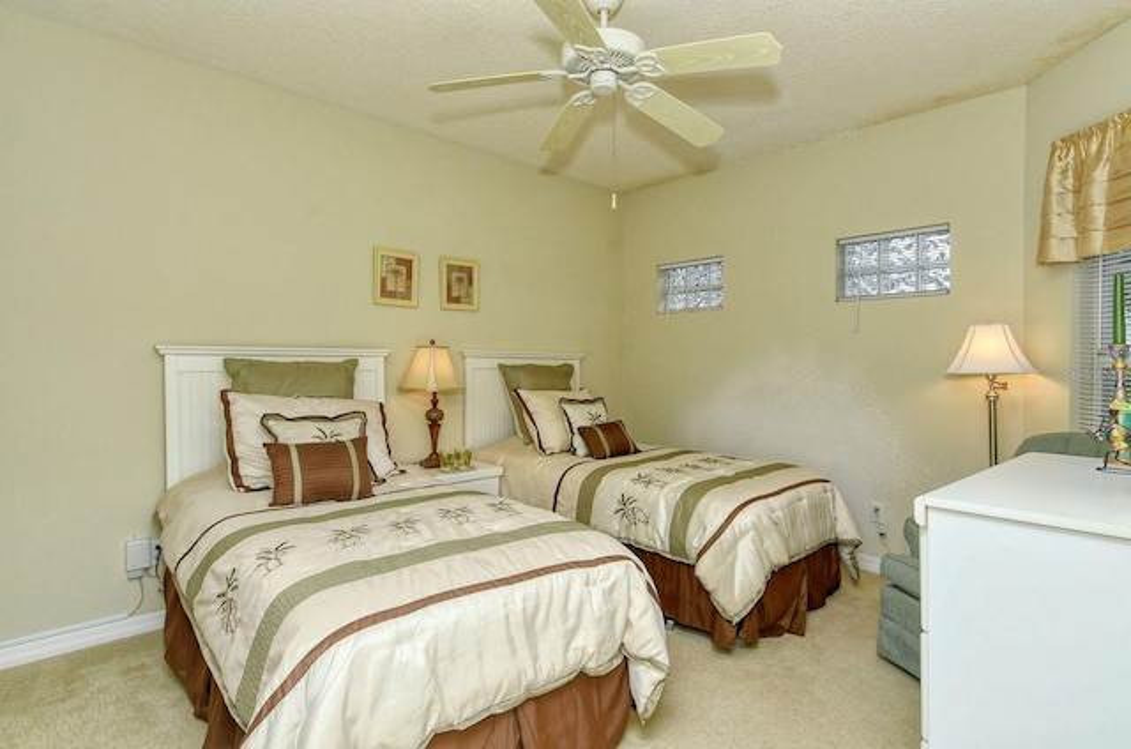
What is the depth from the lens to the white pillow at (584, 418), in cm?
369.5
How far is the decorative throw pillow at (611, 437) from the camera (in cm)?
352.5
